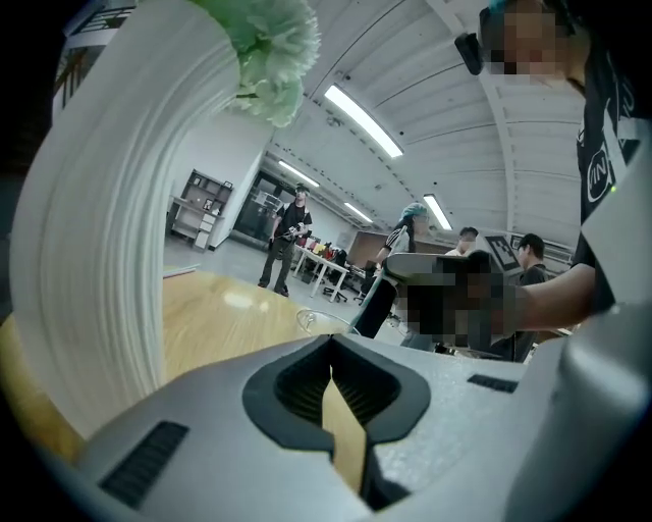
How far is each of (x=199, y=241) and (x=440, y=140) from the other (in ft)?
13.50

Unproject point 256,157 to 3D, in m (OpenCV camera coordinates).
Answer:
(-1.506, -2.153, 2.718)

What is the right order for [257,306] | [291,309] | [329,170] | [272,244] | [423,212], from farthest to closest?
[329,170]
[272,244]
[423,212]
[291,309]
[257,306]

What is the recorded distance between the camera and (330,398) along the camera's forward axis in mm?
168

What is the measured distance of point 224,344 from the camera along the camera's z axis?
18.4 cm

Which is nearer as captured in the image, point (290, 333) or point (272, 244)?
point (290, 333)

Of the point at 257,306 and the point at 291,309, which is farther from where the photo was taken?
the point at 291,309

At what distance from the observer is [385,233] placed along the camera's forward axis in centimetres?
543.4

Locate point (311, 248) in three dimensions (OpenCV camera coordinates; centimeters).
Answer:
(-41.0, -28.5, 373.5)

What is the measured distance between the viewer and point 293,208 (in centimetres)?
226.0

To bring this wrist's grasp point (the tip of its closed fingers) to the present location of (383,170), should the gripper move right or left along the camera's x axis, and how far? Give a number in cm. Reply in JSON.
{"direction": "right", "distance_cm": 112.5}

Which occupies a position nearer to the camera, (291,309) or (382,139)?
(291,309)

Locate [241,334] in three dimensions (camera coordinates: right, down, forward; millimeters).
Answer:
(-143, 125, 223)

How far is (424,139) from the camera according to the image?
1.63 metres

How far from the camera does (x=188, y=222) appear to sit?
7.822ft

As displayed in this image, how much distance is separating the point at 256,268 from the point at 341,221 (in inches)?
131.60

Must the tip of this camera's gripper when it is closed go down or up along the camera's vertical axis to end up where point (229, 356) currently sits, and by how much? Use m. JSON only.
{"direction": "down", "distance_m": 0.078}

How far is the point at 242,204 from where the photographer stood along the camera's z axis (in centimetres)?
458.1

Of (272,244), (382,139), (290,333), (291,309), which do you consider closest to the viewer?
(290,333)

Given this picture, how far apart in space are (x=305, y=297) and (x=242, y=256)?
1.84 metres

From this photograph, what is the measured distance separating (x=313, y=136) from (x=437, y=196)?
2821mm

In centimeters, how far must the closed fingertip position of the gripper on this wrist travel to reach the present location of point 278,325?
24.1

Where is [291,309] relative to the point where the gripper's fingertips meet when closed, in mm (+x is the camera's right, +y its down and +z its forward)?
(-109, 86, 305)

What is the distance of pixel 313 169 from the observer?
4.00 meters

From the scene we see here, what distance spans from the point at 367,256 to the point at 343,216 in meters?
1.66

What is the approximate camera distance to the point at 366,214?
16.401 feet

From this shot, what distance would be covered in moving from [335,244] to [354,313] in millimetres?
2760
